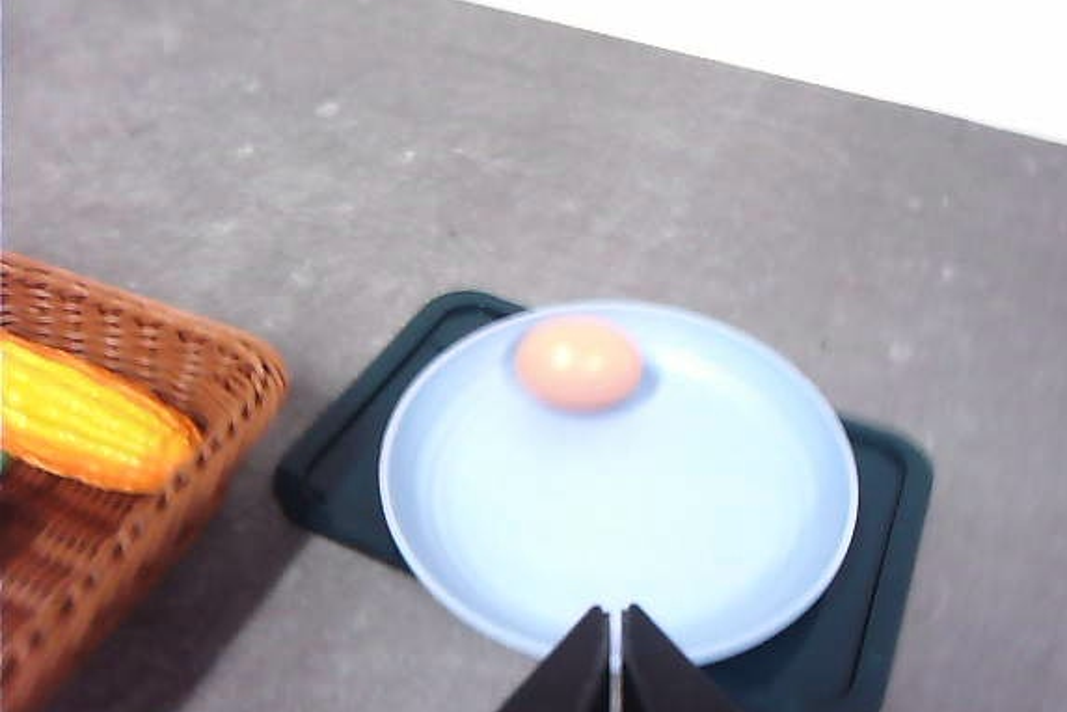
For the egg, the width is 2 inches.
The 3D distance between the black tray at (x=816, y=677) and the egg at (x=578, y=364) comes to 6 inches.
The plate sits 15 inches from the camera.
